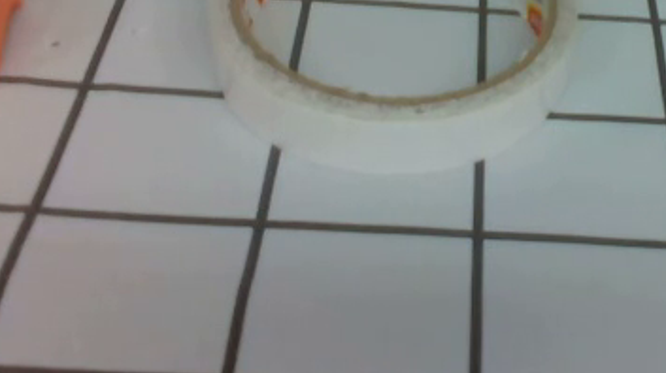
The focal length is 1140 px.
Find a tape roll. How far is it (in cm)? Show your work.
Location: (357, 130)
Edge pixels: (210, 33), (576, 33)
Span in the image = 576 - 210 = 366 px
True span ~ 9.2 cm
Distance from the camera = focal length * true span / span in the image = 1140 * 9.2 / 366 = 28.7 cm
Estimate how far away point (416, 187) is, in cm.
27.3
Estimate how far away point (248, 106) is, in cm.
27.7
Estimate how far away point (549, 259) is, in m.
0.261
